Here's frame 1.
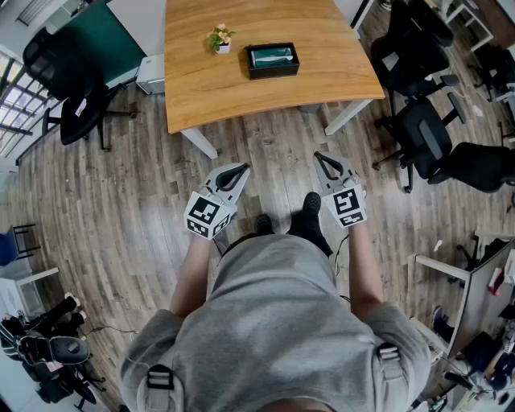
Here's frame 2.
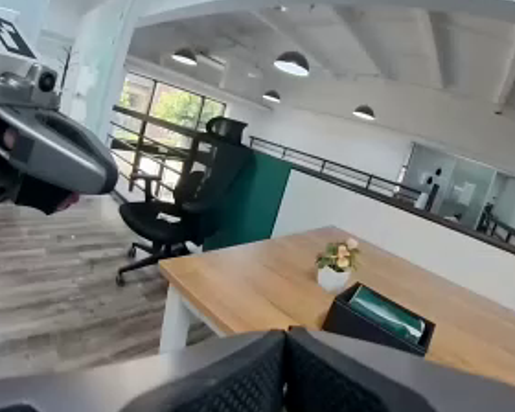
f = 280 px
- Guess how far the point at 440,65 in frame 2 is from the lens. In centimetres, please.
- 444 cm
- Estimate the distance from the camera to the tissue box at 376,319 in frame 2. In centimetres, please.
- 50 cm
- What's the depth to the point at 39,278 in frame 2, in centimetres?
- 149 cm
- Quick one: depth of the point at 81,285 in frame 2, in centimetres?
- 157 cm
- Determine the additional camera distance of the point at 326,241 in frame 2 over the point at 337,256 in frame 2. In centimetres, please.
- 45 cm
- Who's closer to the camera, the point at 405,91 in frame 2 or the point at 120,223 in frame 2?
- The point at 120,223 in frame 2
